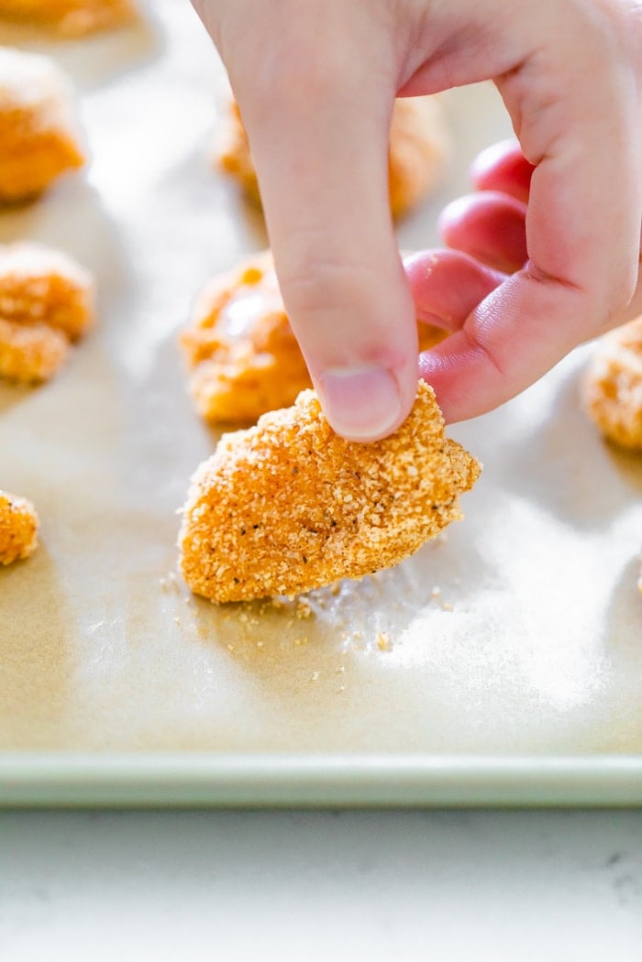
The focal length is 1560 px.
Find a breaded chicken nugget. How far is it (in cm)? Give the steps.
Location: (317, 500)
Edge pixels: (179, 543), (470, 457)
Span in the image = √((470 − 179)² + (543 − 457)²) = 303 px
Real span ≈ 4.5 cm
Distance = focal length × real span / span in the image = 1560 × 4.5 / 303 = 23.2 cm
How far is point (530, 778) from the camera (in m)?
0.210
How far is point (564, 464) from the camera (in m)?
0.267
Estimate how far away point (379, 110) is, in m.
0.191
